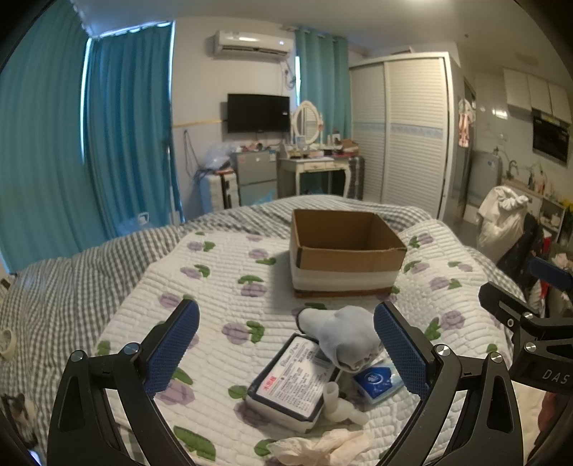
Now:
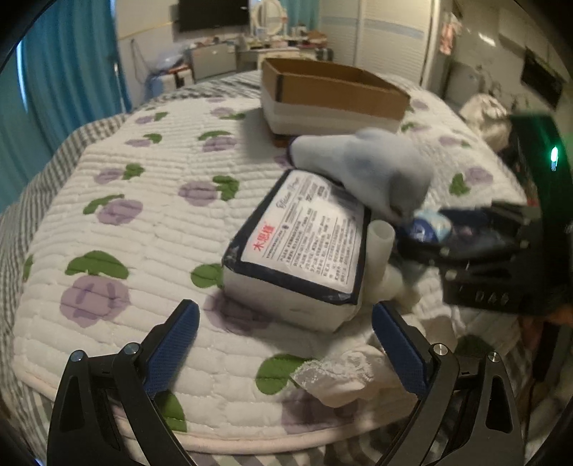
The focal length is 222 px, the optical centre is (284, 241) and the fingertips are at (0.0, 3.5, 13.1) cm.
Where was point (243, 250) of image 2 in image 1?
[258, 388]
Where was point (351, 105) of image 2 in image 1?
[353, 267]
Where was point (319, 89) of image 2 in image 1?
[329, 259]
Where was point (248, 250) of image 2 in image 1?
[260, 389]
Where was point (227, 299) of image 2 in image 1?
[247, 407]
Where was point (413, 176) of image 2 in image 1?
[355, 346]
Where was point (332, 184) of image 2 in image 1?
[318, 349]
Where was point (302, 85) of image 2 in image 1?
[315, 256]
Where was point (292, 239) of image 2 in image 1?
[284, 385]
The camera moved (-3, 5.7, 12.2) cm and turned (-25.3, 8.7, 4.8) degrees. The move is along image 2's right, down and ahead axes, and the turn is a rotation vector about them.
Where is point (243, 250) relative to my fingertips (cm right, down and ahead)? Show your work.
Same point in image 1: (258, 388)
Lens distortion: too large to triangulate
Depth by eye: about 12.6 cm
Right of the camera = (x - centre x) * depth / focal length = (243 - 284) * 12.6 / 222 = -2.3 cm
Down from the camera = (y - centre y) * depth / focal length = (250 - 241) * 12.6 / 222 = 0.5 cm
Offset = (right, down, depth) - fingertips = (-2.3, 0.5, 12.6) - (0.0, 3.5, 13.1) = (-2.3, -3.0, -0.5) cm
Would the fingertips close on that exact spot? no
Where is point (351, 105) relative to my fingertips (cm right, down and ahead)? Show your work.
Same point in image 1: (353, 267)
Lens distortion: too large to triangulate
Depth by eye: about 25.1 cm
Right of the camera: about 9.2 cm
Down from the camera: about -18.5 cm
Offset = (right, down, depth) - fingertips = (9.2, -18.5, 25.1) - (0.0, 3.5, 13.1) = (9.2, -22.0, 12.0) cm
Would the fingertips close on that exact spot? no
